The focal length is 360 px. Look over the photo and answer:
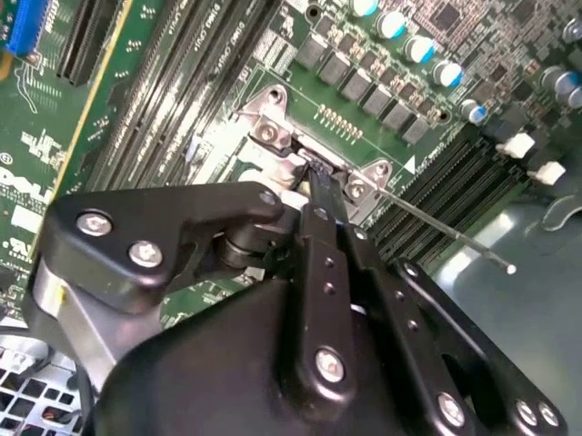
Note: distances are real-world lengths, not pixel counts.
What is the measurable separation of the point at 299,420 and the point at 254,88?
11.7 centimetres

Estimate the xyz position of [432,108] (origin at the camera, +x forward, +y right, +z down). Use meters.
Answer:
(0.145, 0.058, -0.043)

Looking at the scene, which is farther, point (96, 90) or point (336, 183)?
point (336, 183)

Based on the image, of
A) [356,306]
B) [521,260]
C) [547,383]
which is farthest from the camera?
[521,260]

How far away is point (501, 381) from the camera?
0.09 m

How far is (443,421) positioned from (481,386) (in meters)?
0.04

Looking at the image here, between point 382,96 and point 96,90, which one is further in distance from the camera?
point 382,96

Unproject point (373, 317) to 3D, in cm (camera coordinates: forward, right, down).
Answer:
(9.3, 2.2, 2.7)

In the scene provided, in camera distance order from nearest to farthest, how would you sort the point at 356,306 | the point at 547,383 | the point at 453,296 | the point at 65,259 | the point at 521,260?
the point at 65,259 < the point at 356,306 < the point at 547,383 < the point at 521,260 < the point at 453,296

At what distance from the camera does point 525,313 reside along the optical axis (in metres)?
0.14

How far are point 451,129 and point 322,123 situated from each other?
54mm

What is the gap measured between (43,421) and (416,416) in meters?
0.27

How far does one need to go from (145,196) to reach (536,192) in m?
0.16

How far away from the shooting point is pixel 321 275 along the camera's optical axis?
88 millimetres

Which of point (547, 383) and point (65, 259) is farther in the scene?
point (547, 383)

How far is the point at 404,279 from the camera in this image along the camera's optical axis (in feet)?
0.39

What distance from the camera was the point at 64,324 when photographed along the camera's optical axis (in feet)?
0.24

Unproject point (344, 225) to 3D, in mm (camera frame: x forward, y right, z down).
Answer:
(132, 20, 4)

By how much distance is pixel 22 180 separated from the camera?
0.16 metres

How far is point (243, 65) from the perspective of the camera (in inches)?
5.34

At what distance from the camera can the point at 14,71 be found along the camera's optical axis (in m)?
0.14

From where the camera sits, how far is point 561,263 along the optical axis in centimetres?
14.1
